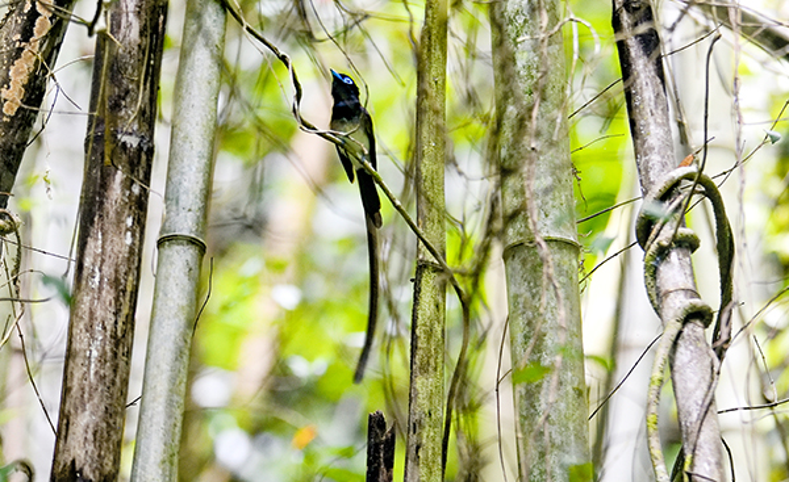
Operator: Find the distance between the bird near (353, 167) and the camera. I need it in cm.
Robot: 135.9 centimetres.
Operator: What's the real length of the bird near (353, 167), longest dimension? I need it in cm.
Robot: 35.0 centimetres.
